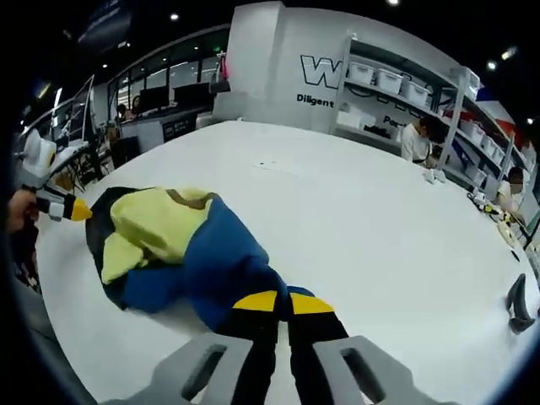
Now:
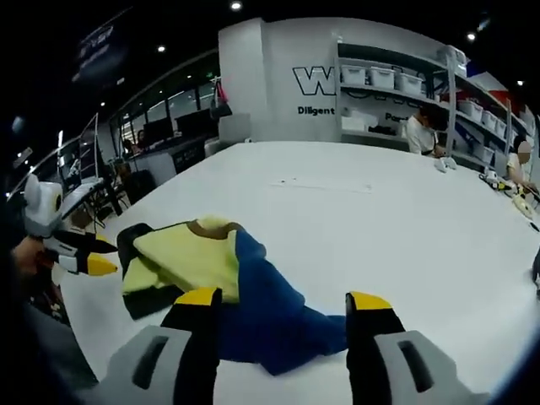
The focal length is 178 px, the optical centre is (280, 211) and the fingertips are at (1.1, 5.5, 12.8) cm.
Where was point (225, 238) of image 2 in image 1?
[202, 208]
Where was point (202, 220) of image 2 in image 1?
[183, 190]
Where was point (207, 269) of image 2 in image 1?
[177, 234]
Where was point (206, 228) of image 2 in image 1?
[185, 197]
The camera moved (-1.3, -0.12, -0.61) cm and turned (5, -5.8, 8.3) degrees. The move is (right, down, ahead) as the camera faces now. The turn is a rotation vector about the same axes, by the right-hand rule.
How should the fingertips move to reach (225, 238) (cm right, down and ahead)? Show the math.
Same point in image 1: (202, 208)
Lens distortion: small
Without the rotation = (202, 208) rotated by (-5, 5.8, -8.3) degrees = (224, 233)
Parallax in y = 233 − 238 = -5 px, too small to triangulate
Depth by eye ≈ 23.8 cm
Right of the camera ≈ -7.6 cm
Down from the camera ≈ 3.8 cm
Offset = (right, down, depth) − fingertips = (-7.6, 3.8, 23.8) − (1.1, 5.5, 12.8) = (-8.7, -1.7, 11.0) cm
Between the fingers? no
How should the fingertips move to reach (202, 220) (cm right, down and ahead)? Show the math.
Same point in image 1: (183, 190)
Lens distortion: too large to triangulate
Depth by eye ≈ 26.6 cm
Right of the camera ≈ -12.3 cm
Down from the camera ≈ 1.5 cm
Offset = (right, down, depth) − fingertips = (-12.3, 1.5, 26.6) − (1.1, 5.5, 12.8) = (-13.4, -4.0, 13.8) cm
Between the fingers? no
